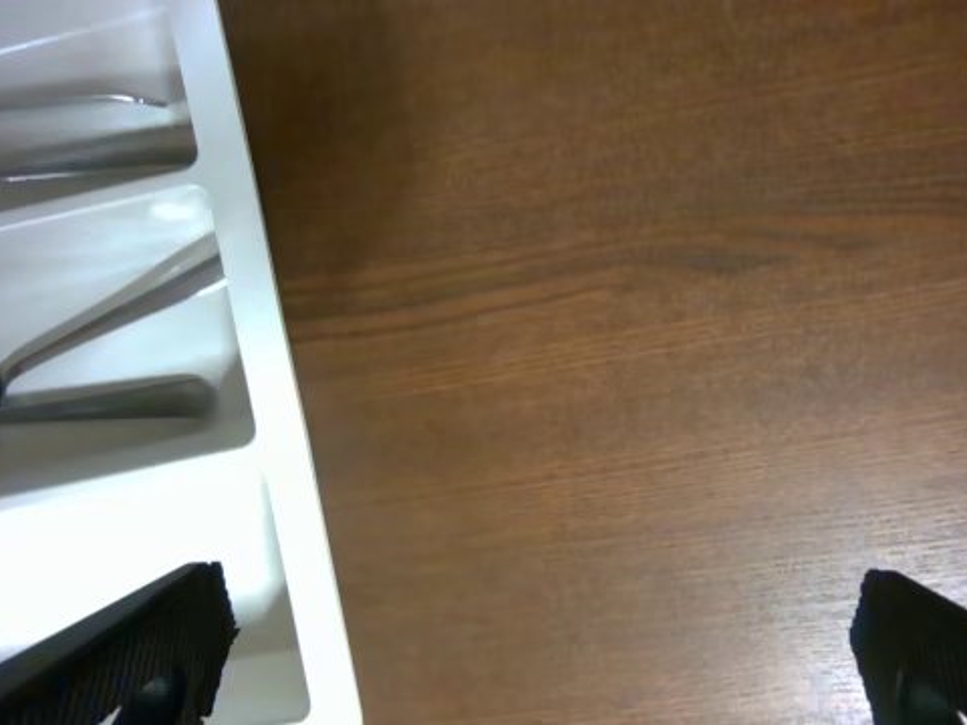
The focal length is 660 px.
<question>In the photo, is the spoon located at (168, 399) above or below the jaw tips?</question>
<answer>Above</answer>
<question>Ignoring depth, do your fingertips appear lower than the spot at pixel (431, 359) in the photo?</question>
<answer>Yes</answer>
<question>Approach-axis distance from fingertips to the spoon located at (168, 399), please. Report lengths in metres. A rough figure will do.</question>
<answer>Roughly 0.18 metres</answer>
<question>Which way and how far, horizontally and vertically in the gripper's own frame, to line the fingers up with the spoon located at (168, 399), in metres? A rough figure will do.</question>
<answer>Left 0.16 metres / down 0.06 metres</answer>
